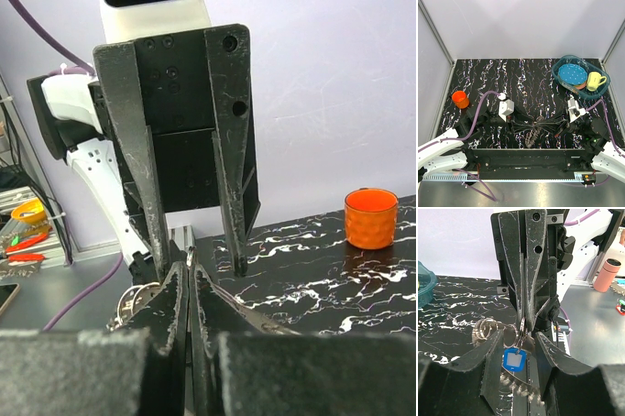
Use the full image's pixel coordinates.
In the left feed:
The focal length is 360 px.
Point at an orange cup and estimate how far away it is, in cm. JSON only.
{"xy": [369, 217], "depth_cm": 61.6}
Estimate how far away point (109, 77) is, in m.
0.178
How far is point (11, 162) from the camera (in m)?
0.751
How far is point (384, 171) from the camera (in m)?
0.815
